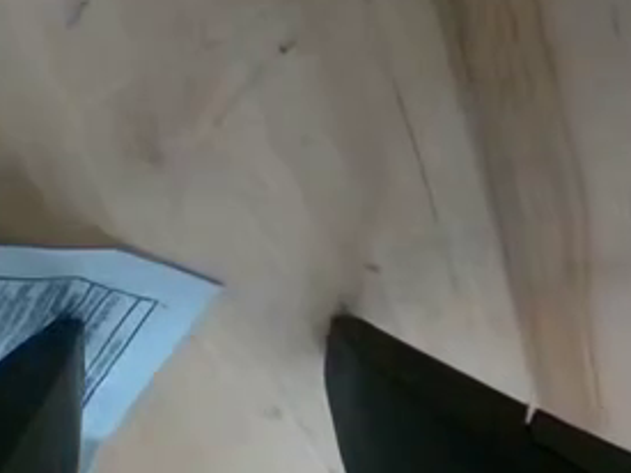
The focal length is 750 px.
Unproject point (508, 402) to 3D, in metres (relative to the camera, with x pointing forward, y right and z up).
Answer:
(0.088, 0.020, -0.018)

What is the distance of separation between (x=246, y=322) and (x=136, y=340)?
0.050 ft

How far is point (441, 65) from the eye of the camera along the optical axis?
3.24 inches

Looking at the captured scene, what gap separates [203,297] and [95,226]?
1.8cm

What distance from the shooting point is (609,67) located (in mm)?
86

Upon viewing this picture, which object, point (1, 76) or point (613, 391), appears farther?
point (613, 391)

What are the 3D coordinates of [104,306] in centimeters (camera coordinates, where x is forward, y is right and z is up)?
(9.6, -2.8, -0.9)

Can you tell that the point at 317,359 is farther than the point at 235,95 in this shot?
Yes

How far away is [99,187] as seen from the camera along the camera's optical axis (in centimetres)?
8.4

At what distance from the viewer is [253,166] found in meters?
0.09

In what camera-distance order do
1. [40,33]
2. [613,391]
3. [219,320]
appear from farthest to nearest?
[613,391]
[219,320]
[40,33]

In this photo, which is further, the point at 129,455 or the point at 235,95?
the point at 129,455

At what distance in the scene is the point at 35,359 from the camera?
0.281ft

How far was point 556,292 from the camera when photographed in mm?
107

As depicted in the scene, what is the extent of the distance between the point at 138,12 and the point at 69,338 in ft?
0.14

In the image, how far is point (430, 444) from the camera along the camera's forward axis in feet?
0.28

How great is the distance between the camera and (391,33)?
79 millimetres

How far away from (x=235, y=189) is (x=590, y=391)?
2.62 inches

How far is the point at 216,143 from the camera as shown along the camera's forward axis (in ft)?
0.27

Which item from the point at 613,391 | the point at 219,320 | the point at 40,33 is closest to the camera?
the point at 40,33

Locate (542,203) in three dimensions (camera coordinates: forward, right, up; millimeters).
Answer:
(97, 26, 4)
